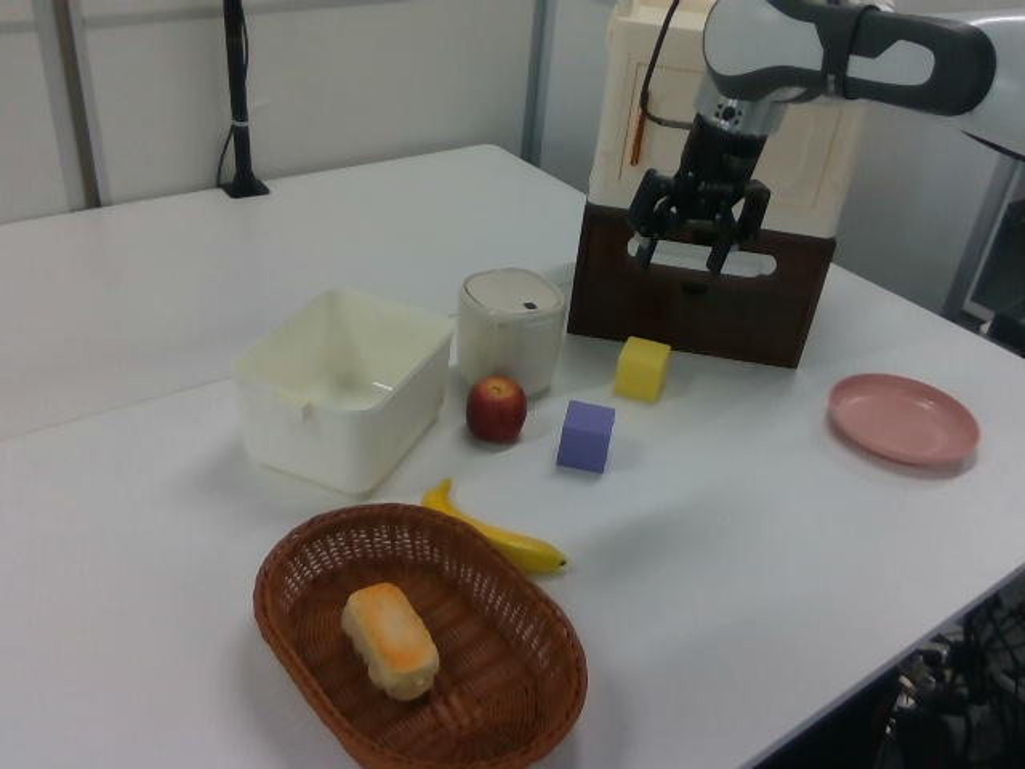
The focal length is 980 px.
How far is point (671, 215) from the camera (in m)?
0.995
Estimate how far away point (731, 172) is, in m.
0.956
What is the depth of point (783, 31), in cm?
74.7
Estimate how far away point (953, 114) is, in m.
0.672
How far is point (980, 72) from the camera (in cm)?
64.5
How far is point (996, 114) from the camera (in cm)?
65.7
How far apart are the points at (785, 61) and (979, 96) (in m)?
0.151
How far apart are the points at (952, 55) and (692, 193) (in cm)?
35.4
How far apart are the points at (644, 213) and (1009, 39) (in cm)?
39.7
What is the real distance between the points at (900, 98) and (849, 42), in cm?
5.8
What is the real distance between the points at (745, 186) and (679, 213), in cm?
8.4
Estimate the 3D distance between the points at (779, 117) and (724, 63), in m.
0.167
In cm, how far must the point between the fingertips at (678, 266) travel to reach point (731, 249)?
5.9
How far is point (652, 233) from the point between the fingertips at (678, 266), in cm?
7.0
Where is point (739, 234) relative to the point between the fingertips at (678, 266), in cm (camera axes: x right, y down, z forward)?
6.2, -3.2, -1.7
